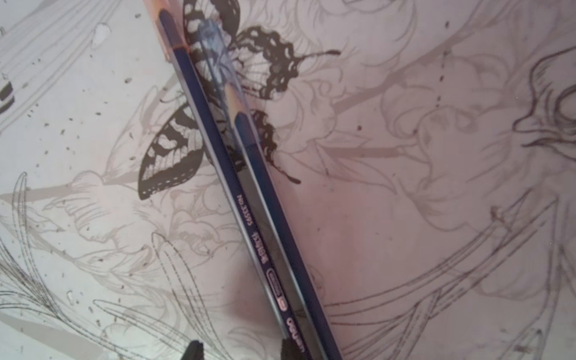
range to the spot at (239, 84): 11cm
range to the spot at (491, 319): 11cm
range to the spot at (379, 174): 11cm
